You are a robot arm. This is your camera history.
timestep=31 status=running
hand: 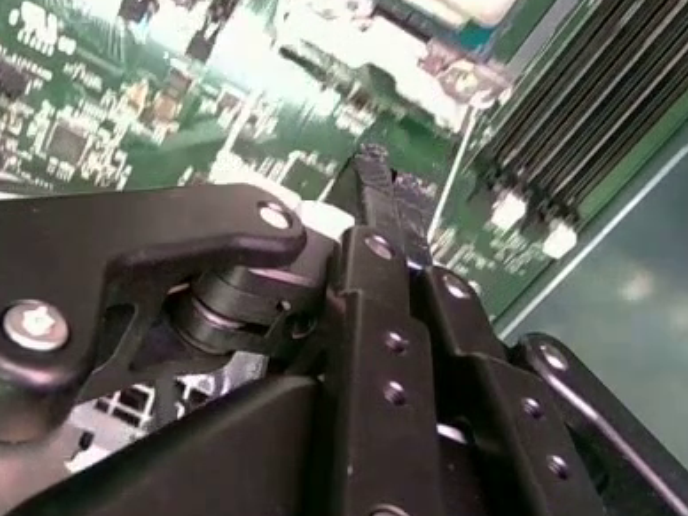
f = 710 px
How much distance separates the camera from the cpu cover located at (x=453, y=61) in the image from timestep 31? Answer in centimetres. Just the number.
20.5

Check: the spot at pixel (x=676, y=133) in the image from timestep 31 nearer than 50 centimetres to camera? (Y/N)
Y

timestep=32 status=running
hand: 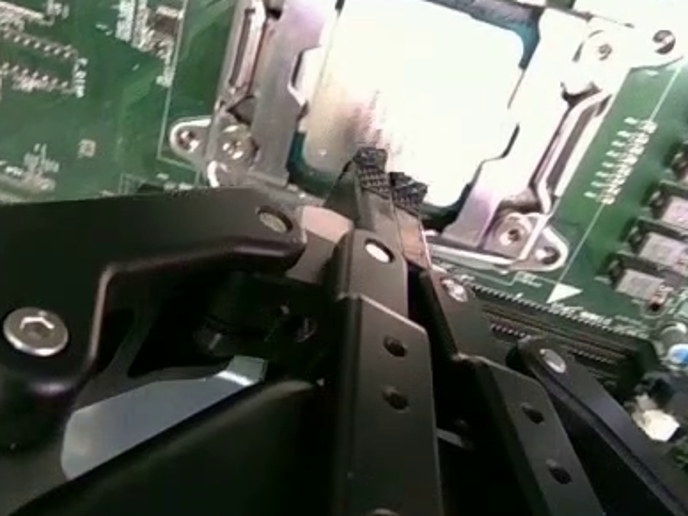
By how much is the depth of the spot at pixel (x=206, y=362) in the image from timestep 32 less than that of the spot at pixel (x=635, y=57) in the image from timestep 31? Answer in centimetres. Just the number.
9.9

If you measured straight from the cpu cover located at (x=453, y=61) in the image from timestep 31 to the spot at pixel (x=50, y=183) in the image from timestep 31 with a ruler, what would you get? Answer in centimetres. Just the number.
13.9

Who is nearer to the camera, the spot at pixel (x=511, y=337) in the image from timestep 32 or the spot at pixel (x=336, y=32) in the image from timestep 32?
spot at pixel (x=336, y=32) in the image from timestep 32

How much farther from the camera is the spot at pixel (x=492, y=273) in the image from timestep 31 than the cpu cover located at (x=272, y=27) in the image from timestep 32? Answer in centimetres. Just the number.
10.2

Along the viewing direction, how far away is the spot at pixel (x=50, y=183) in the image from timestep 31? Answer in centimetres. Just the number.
23.7

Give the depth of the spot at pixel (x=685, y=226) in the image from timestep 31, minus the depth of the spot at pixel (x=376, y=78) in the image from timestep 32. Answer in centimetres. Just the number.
4.9

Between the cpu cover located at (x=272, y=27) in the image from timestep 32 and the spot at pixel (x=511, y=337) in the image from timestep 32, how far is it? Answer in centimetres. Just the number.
10.2

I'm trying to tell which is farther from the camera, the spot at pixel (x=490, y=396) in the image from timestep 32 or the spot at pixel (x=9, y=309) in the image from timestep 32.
spot at pixel (x=490, y=396) in the image from timestep 32

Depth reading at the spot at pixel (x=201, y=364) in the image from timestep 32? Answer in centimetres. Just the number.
10.6

